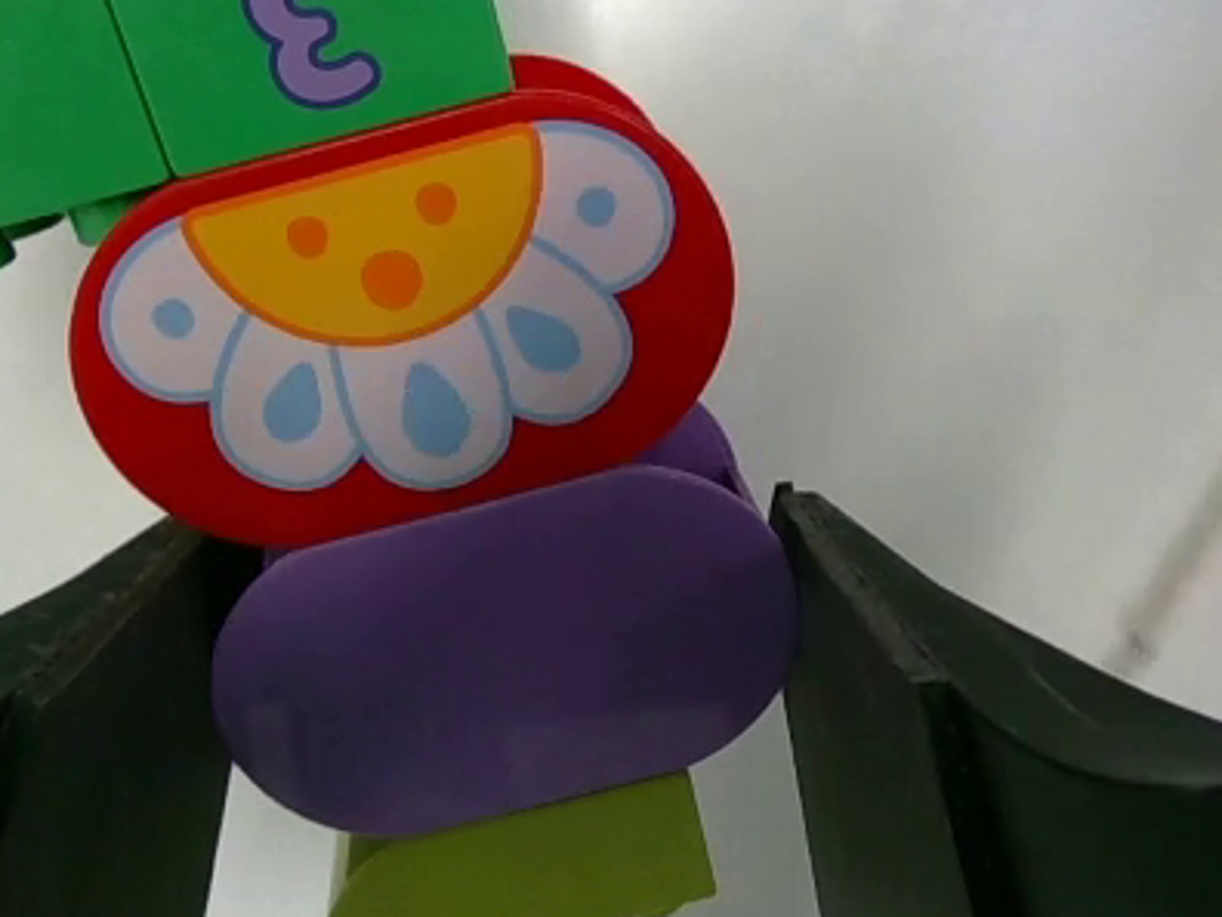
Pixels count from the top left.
To drop the red flower brick at column 405, row 288 out of the shot soonest, which way should the camera pan, right or left?
A) right B) left
-> A
To back away from the red flower brick at column 405, row 288, should the gripper move toward the right or left side of the image?
A) right B) left
-> A
